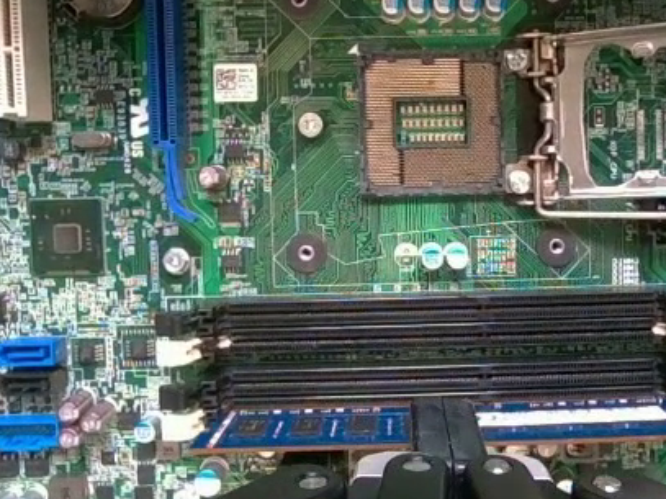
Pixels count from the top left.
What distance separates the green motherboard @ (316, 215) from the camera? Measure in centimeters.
That's 19.5cm.
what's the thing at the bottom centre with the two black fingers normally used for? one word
Gripping
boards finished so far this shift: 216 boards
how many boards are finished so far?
216 boards are finished so far this shift.
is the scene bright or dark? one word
Bright
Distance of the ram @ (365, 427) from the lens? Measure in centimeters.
Looks like 18.0cm.
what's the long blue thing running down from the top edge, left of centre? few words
a blue expansion card slot
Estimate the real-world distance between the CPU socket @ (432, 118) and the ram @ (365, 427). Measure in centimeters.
It comes to 9.0cm.
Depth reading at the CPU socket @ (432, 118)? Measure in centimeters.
18.9cm, roughly.
